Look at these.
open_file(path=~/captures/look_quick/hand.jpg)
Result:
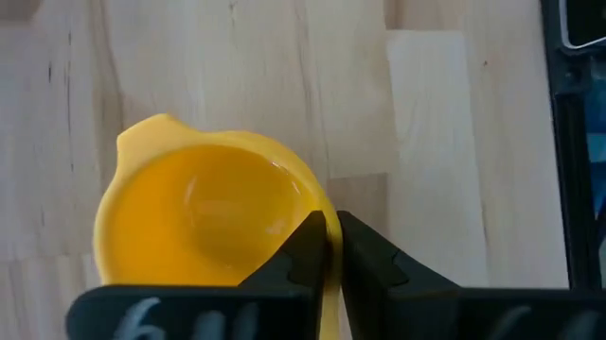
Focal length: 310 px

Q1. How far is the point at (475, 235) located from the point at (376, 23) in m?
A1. Best guess: 0.119 m.

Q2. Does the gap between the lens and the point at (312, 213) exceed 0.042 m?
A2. Yes

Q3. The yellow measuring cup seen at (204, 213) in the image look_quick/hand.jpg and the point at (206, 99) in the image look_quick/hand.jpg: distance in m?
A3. It's about 0.049 m.

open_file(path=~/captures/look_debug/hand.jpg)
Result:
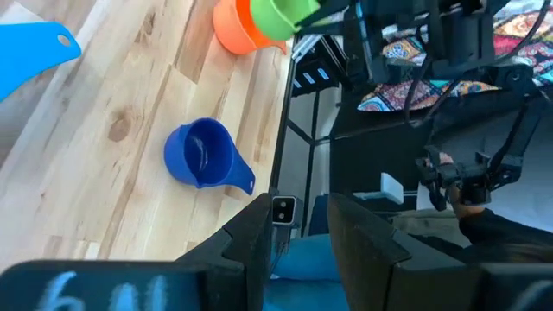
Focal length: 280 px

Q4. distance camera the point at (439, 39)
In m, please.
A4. The depth is 0.333 m.

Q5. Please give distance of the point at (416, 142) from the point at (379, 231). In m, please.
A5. Around 2.286 m, point to point.

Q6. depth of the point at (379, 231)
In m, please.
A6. About 0.073 m from the camera.

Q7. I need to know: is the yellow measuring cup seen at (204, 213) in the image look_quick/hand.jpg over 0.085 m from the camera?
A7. Yes

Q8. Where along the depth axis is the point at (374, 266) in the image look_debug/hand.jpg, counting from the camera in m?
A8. The depth is 0.067 m.

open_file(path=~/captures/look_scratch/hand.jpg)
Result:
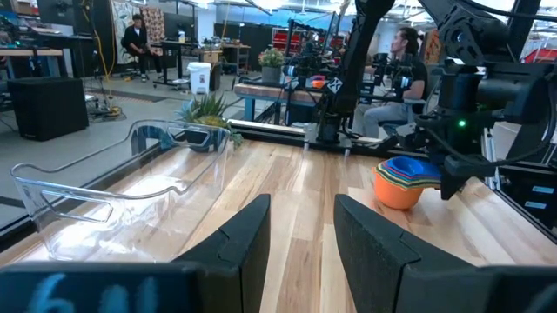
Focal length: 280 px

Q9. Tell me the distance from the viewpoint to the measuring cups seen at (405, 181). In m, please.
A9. The measuring cups seen at (405, 181) sits about 0.464 m away.

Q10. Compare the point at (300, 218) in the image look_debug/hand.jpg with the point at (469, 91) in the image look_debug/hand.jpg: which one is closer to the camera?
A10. Closer: the point at (300, 218) in the image look_debug/hand.jpg

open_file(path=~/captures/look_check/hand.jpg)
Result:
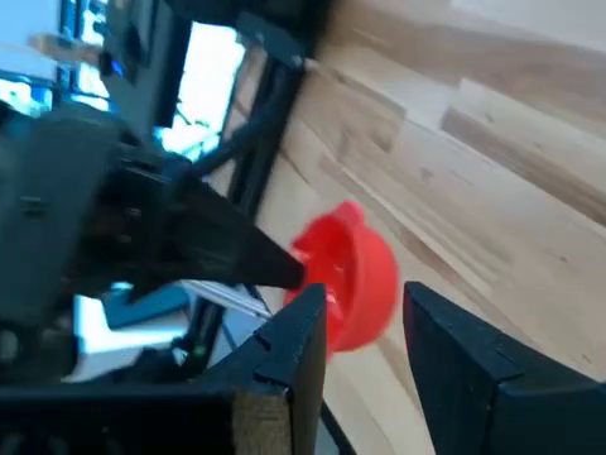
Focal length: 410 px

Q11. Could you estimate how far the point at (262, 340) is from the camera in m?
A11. Depth: 0.072 m.

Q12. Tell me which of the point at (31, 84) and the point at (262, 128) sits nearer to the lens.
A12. The closer one is the point at (262, 128).

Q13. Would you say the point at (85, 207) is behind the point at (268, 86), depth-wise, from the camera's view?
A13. No

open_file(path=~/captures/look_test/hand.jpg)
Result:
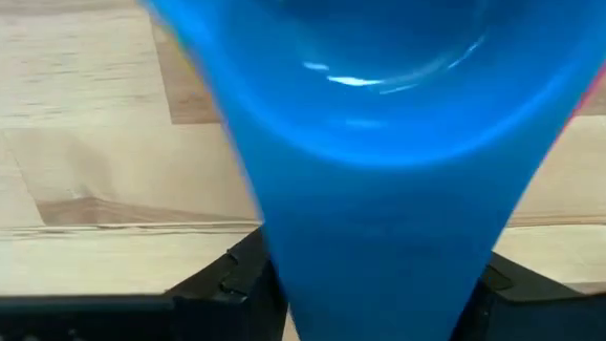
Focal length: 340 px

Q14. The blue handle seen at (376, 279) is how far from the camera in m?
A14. The camera is 0.067 m from the blue handle seen at (376, 279).

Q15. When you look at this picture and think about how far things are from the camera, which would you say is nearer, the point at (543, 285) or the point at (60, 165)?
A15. The point at (543, 285) is closer to the camera.

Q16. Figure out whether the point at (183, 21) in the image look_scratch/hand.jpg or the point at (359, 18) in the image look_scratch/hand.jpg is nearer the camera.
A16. The point at (359, 18) in the image look_scratch/hand.jpg is closer to the camera.

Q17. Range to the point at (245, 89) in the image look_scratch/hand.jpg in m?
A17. The camera is 1.466 m from the point at (245, 89) in the image look_scratch/hand.jpg.

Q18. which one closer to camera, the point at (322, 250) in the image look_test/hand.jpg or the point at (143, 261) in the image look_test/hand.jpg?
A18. Going with the point at (322, 250) in the image look_test/hand.jpg.

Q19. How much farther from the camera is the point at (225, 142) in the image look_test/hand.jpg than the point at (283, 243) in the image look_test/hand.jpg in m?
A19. Approximately 0.067 m.

